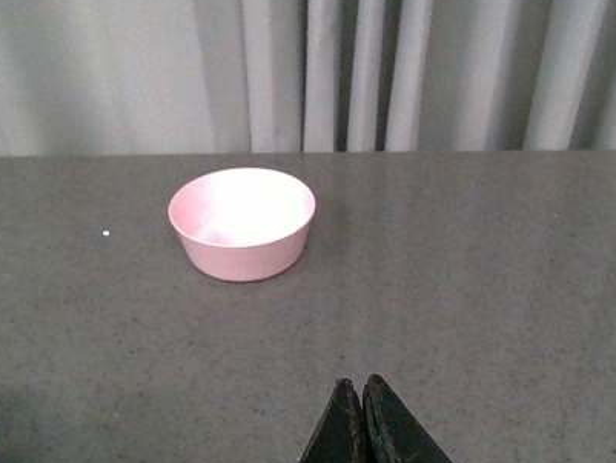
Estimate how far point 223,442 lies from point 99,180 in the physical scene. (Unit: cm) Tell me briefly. Between point 99,180 and point 223,442, the distance is 36.6 cm.
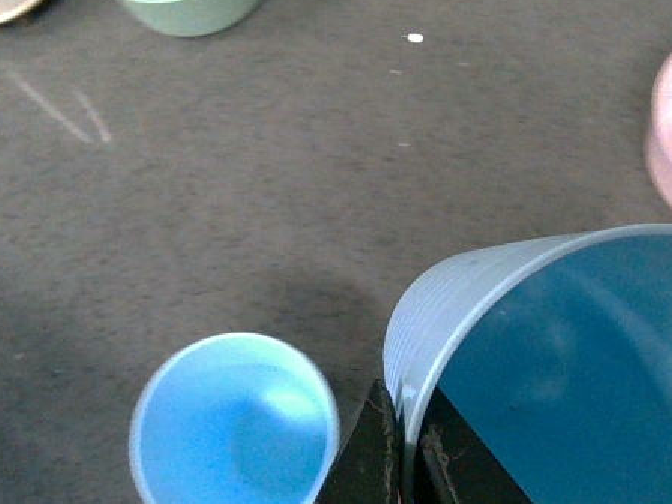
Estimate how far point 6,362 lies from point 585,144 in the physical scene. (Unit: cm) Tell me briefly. Between point 585,144 and point 6,362, the distance is 34.2 cm.
